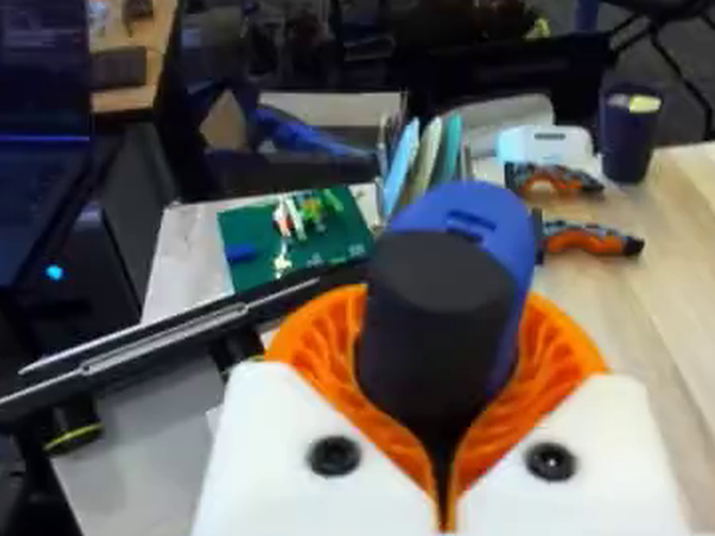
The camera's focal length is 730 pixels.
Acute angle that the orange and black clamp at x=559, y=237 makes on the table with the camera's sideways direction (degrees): 11 degrees
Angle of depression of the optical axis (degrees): 39 degrees
